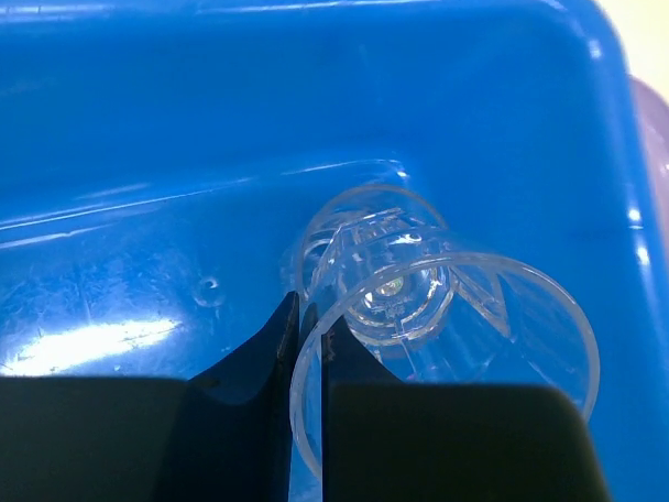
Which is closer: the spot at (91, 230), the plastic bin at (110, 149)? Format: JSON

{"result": "plastic bin at (110, 149)"}

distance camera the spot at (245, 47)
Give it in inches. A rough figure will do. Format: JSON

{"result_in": 6}

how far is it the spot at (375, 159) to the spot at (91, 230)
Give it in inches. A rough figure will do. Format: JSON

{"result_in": 7}

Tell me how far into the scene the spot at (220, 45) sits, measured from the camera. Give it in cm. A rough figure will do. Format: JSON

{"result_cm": 15}

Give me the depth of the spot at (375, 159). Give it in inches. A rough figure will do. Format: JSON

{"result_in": 12}

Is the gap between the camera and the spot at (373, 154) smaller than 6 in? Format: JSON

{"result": false}

